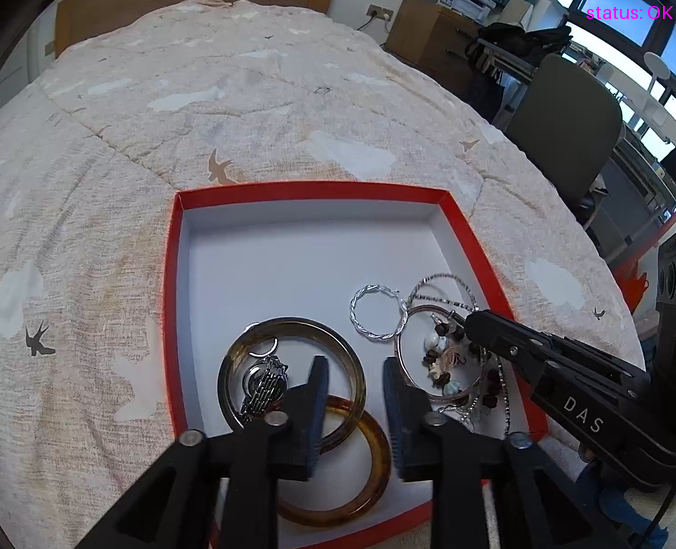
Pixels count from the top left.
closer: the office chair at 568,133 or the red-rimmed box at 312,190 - the red-rimmed box
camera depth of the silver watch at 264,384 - 5.3 inches
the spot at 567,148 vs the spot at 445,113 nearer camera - the spot at 445,113
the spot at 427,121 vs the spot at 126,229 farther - the spot at 427,121
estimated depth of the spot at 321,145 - 10.6 inches
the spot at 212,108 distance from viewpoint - 11.4 inches
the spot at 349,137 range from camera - 11.5 inches
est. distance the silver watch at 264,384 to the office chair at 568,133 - 43.1 inches
